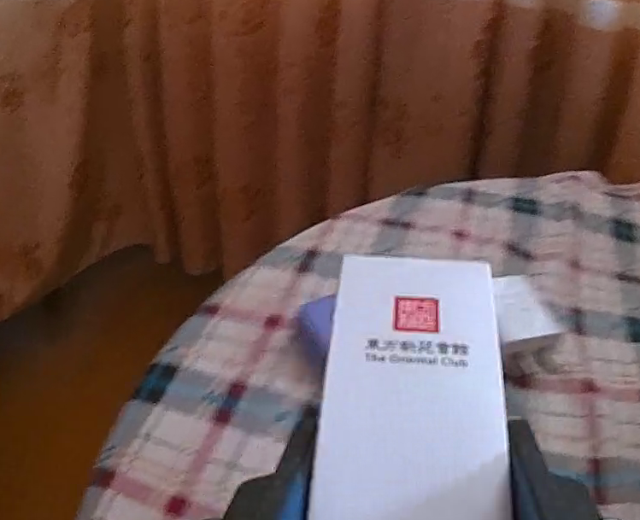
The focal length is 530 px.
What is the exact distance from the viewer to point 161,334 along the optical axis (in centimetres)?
110.9

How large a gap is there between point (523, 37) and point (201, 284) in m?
0.91

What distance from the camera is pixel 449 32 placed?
517mm

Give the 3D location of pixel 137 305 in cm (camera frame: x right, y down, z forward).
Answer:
(-43.2, 9.9, 118.1)

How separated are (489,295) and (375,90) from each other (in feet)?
1.89

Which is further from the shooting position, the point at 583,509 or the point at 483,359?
the point at 483,359

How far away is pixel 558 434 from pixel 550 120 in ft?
1.43

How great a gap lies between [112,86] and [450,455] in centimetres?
110.0

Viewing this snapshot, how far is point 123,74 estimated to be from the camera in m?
0.99

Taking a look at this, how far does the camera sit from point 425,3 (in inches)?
20.55

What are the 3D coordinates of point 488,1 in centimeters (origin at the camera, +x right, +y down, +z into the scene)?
(16.7, -28.1, 49.0)

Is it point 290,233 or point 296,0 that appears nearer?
point 296,0

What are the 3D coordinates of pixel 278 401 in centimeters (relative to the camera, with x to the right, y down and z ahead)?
(-1.9, 6.1, 22.1)

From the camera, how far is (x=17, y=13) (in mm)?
778

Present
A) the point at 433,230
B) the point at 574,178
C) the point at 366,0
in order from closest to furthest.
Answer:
the point at 433,230, the point at 574,178, the point at 366,0

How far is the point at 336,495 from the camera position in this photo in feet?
0.31

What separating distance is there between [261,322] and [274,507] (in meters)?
0.18

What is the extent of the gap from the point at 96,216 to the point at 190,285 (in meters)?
0.28

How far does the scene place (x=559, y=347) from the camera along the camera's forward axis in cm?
25.1

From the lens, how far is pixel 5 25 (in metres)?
0.76

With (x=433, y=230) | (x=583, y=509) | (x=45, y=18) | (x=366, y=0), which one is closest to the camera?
(x=583, y=509)

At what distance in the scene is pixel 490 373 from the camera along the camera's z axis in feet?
0.36
